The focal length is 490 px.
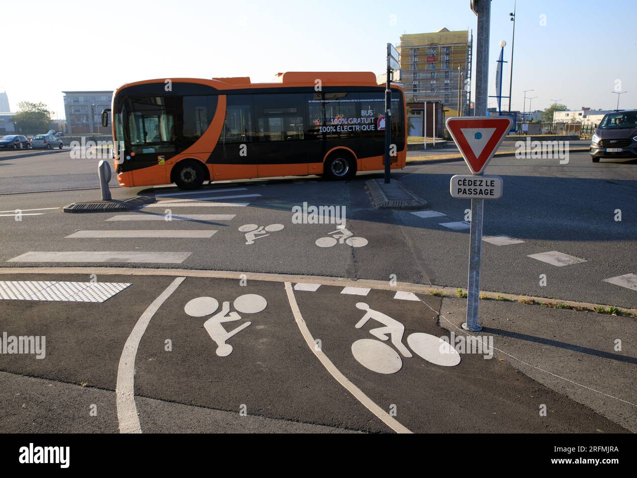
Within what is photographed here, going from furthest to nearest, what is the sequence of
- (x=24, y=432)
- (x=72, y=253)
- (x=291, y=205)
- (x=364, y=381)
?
1. (x=291, y=205)
2. (x=72, y=253)
3. (x=364, y=381)
4. (x=24, y=432)

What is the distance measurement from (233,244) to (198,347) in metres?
4.34

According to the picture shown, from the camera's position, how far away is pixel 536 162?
22682mm

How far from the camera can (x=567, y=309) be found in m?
5.90

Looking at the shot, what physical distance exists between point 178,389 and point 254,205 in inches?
354

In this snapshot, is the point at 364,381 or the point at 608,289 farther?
the point at 608,289

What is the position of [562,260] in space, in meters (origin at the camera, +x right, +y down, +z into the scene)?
(3.91, 0.35, 7.87)

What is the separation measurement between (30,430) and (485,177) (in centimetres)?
440

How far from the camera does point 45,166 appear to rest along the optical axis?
28617 mm

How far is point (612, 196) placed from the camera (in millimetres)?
13230

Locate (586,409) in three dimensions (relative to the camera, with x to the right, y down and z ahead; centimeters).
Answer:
(211, 134, 387)

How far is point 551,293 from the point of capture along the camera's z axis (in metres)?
6.48

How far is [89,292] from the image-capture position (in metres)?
6.70

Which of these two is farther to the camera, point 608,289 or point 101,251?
point 101,251

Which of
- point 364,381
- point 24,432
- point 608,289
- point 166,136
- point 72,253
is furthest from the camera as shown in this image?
point 166,136

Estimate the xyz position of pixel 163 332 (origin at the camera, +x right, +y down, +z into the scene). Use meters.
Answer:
(-1.71, 1.03, 5.43)

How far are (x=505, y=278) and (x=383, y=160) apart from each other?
37.2 ft

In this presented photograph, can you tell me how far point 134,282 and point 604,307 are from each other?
20.4 feet

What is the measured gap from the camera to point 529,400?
4.00 m

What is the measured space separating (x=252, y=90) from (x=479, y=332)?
13106 millimetres

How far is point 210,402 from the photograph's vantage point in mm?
4004

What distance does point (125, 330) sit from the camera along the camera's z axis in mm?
5478

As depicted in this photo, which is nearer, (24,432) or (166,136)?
(24,432)
